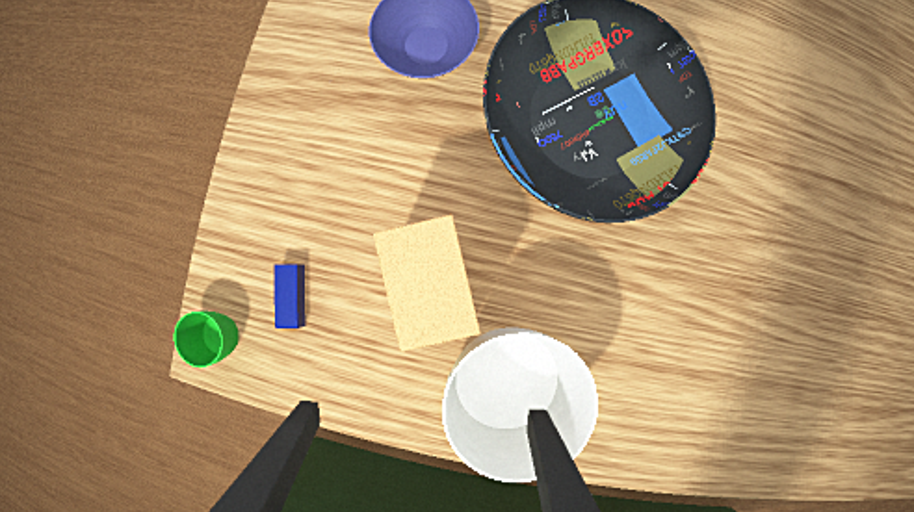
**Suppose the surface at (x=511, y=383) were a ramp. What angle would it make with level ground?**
0 deg

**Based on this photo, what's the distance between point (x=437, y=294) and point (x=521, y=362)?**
16.9 cm

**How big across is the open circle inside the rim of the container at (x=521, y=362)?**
11.0 cm

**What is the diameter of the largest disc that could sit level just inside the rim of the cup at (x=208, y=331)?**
4.9 cm

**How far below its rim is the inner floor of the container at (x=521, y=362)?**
11.4 cm

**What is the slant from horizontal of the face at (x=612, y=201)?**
39 deg

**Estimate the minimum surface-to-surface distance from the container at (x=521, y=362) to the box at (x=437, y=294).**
1.0 cm

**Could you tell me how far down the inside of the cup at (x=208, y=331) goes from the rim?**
4.8 cm

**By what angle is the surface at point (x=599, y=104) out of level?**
0 deg

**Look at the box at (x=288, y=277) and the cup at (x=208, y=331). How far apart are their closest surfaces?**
4.4 cm

